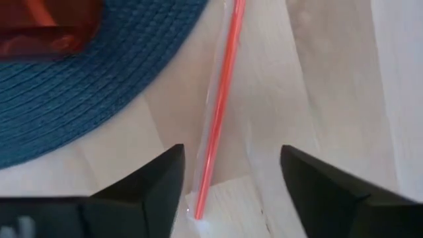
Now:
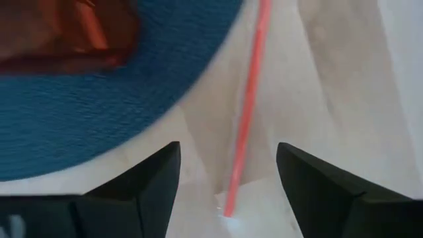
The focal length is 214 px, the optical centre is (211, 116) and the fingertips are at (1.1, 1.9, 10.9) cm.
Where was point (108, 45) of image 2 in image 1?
[57, 23]
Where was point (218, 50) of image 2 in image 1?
[190, 33]
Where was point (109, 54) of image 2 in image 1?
[61, 33]
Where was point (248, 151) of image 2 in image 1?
[220, 147]
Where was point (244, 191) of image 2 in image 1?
[216, 192]
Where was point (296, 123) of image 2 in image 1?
[275, 119]
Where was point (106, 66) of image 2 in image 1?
[58, 48]
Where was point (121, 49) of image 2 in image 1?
[75, 27]
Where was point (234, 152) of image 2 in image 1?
[205, 148]
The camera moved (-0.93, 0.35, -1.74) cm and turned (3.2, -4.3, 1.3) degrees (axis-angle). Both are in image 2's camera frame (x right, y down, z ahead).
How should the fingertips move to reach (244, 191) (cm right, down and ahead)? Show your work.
In image 1: (216, 192)
Lens distortion: small
With the camera's turn undone = (216, 192) rotated by (-3.2, 4.3, -1.3) degrees = (234, 206)
Disparity in y = 206 - 191 = 15 px
Pixels from centre = 206 - 116 = 90 px
Depth = (focal length * move down - pixels from centre * move ahead) / disparity = (214 * 0.35 - 90 * (-1.74)) / 15 = (74.9 - (-156.6)) / 15 = 231.5 / 15 = 15.4 cm
Right of the camera = (x - centre x) * depth / focal length = (244 - 211) * 15.4 / 214 = 2.4 cm
Down from the camera = (y - centre y) * depth / focal length = (191 - 116) * 15.4 / 214 = 5.4 cm
From the fingertips = (right, down, depth) - fingertips = (2.4, 5.4, 15.4) - (1.1, 1.9, 10.9) = (1.3, 3.5, 4.5) cm
Between the fingers? no
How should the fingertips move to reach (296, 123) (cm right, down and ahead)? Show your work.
In image 1: (275, 119)
Lens distortion: small
With the camera's turn undone = (275, 119) rotated by (-3.2, 4.3, -1.3) degrees = (293, 130)
Disparity in y = 130 - 123 = 7 px, too small to triangulate
Depth ≈ 15.3 cm
Right of the camera = (x - centre x) * depth / focal length = (296 - 211) * 15.3 / 214 = 6.1 cm
Down from the camera = (y - centre y) * depth / focal length = (123 - 116) * 15.3 / 214 = 0.5 cm
From the fingertips = (right, down, depth) - fingertips = (6.1, 0.5, 15.3) - (1.1, 1.9, 10.9) = (5.0, -1.4, 4.4) cm
Between the fingers? no
